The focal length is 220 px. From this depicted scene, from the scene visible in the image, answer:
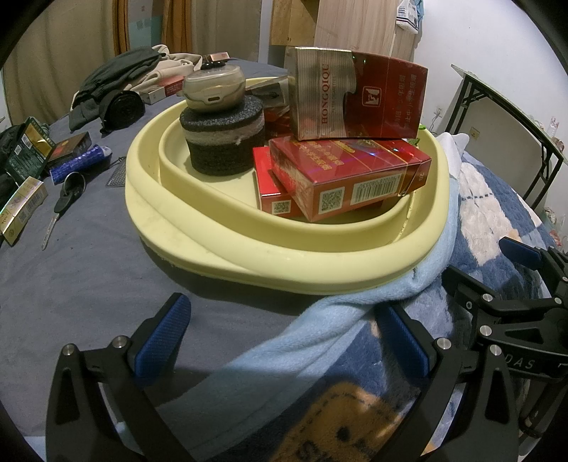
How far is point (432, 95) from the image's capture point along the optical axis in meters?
1.25

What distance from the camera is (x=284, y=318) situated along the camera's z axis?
0.353ft

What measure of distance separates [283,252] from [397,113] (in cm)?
10.2

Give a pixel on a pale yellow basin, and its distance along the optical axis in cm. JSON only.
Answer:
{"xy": [199, 227], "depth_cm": 8.5}

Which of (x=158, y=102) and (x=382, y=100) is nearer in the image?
(x=382, y=100)

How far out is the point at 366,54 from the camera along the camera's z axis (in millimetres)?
73

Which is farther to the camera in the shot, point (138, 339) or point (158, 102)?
point (158, 102)

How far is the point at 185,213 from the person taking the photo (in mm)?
87

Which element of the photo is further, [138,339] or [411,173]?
[411,173]

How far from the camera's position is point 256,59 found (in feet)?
5.26

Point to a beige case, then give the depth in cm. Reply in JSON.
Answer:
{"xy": [217, 87], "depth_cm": 11.1}

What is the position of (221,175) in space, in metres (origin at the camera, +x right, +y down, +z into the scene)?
(-0.041, -0.041, 0.148)

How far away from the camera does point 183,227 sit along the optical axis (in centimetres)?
8.6

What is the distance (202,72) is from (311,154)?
98 mm

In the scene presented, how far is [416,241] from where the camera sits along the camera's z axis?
8.5 cm

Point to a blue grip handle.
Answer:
[80,162]

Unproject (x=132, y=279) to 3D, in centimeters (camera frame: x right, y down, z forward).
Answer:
(-9.0, 2.9, 11.1)

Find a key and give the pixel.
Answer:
[62,203]

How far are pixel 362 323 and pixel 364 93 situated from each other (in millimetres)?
117

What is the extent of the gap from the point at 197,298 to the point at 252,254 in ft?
0.18

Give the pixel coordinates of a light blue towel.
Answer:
[320,331]

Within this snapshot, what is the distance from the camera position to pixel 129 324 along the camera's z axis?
95 mm
